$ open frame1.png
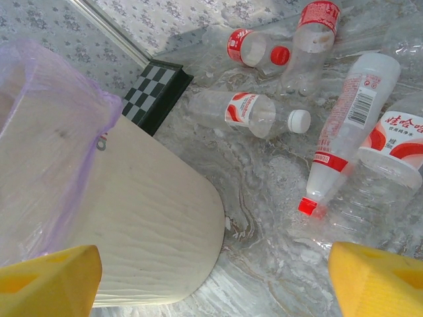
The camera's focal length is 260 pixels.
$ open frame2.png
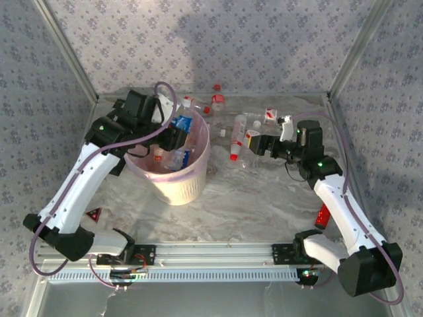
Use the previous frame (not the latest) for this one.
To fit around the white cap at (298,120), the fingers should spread 33 mm.
